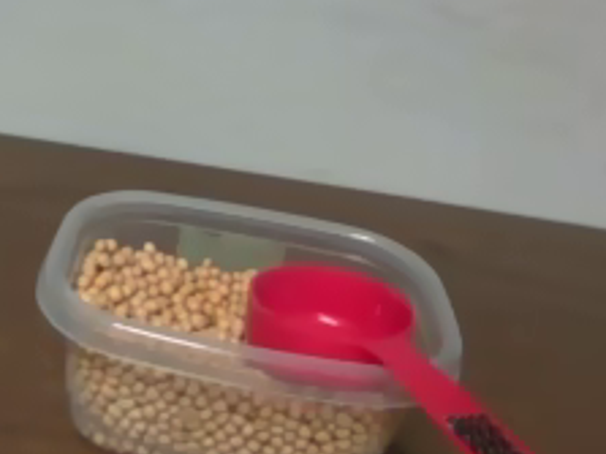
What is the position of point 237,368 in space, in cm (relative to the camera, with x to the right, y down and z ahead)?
(-2.3, 4.8, 30.2)

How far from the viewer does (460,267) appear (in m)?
0.570

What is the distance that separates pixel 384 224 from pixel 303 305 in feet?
0.809

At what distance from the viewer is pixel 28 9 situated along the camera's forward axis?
56.1 centimetres

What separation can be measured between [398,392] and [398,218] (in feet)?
1.029

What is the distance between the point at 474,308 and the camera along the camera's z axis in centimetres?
52.7

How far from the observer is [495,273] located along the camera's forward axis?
0.574m

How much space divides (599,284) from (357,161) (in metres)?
0.171

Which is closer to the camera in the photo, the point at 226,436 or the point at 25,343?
the point at 226,436

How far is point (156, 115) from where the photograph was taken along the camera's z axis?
605 millimetres

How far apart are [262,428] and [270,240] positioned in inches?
3.95

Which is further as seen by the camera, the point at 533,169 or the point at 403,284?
the point at 533,169

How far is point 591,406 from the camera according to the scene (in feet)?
1.523

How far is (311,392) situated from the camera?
1.010ft

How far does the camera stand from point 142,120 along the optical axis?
1.983ft

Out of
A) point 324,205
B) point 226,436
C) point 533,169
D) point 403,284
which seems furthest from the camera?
point 533,169

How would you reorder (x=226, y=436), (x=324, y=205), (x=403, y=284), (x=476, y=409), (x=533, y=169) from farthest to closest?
(x=533, y=169) > (x=324, y=205) > (x=403, y=284) > (x=226, y=436) > (x=476, y=409)

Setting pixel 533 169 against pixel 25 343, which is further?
pixel 533 169

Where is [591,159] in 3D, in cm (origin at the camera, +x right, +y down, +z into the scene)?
(19.0, -4.5, 66.0)

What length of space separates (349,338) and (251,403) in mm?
50

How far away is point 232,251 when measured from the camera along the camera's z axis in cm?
39.8

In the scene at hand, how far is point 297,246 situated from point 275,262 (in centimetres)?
1.2

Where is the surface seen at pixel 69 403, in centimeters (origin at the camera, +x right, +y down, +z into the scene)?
(-9.9, 7.5, 36.4)
